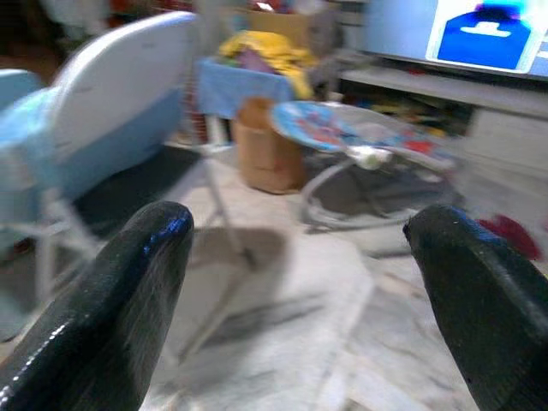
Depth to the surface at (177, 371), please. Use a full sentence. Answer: The range from the camera to the surface at (177, 371) is 84.5 cm.
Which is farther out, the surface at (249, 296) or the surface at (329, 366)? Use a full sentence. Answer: Out of the surface at (249, 296) and the surface at (329, 366), the one further from the camera is the surface at (249, 296).
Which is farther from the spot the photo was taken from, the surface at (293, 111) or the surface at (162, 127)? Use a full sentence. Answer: Of the surface at (293, 111) and the surface at (162, 127), the one farther from the camera is the surface at (293, 111).
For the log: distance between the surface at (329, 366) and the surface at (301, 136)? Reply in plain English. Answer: Straight-line distance, the surface at (329, 366) to the surface at (301, 136): 64.9 cm.
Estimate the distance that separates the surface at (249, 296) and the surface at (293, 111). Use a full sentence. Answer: The actual distance between the surface at (249, 296) and the surface at (293, 111) is close to 65.3 cm.
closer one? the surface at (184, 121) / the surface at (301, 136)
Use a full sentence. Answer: Of the surface at (184, 121) and the surface at (301, 136), the one in front from the camera's view is the surface at (184, 121).
